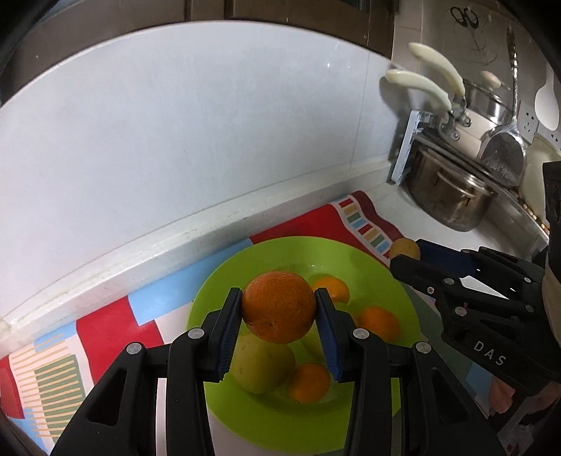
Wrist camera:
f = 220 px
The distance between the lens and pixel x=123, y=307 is 17.9 cm.
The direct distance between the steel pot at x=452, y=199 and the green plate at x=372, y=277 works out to 23.5 cm.
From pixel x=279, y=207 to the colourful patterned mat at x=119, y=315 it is 22.8 cm.
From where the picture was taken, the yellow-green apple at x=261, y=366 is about 12.5 cm away.
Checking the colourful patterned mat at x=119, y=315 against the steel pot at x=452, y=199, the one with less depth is the colourful patterned mat.
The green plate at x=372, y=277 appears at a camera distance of 21.6 cm.
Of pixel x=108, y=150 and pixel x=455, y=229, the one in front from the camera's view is pixel x=108, y=150.
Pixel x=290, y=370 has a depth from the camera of 13.4 cm.
